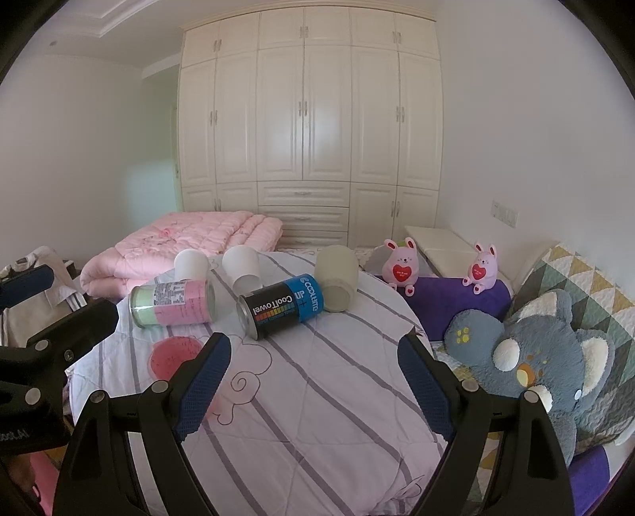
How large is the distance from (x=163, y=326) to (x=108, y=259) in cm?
97.7

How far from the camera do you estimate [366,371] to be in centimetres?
26.9

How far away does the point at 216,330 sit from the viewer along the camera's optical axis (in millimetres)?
331

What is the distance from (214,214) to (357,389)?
160.9 centimetres

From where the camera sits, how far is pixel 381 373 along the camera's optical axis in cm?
26.4

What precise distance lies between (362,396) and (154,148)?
11.932 ft

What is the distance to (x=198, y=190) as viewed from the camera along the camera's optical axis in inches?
79.71

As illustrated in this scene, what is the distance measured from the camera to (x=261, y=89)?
5.226 feet

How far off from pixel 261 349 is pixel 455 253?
1.316 metres

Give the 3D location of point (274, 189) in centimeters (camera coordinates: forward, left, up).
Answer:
(199.2, 32.8, 70.1)

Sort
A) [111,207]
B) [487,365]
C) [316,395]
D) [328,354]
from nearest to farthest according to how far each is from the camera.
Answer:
[316,395] → [328,354] → [487,365] → [111,207]

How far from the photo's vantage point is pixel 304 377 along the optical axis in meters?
0.262

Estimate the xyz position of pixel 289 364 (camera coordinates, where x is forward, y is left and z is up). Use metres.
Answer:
(0.279, 0.029, -0.111)

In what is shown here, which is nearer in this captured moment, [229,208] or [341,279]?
[341,279]

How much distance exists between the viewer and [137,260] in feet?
2.928

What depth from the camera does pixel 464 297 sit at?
67.8 cm

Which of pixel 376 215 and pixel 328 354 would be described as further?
pixel 376 215

